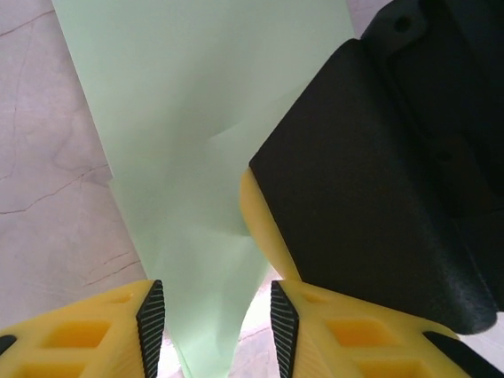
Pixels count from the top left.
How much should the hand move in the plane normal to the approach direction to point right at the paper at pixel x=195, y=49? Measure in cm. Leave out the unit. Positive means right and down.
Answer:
(-1, -5)
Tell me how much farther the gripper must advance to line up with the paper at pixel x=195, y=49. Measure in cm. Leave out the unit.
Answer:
7
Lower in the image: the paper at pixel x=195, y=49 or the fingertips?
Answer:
The fingertips
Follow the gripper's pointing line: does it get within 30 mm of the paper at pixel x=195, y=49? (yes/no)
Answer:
No
